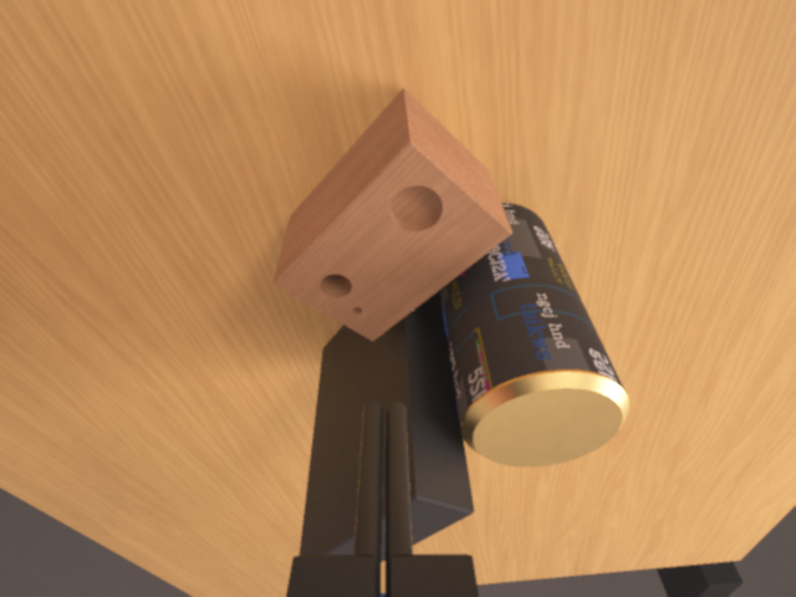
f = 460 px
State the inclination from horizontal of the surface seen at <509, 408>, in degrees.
1
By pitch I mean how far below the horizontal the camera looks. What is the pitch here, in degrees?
47
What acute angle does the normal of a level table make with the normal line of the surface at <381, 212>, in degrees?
0
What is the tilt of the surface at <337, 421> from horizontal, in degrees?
90
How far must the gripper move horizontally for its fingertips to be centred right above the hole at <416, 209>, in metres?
0.02
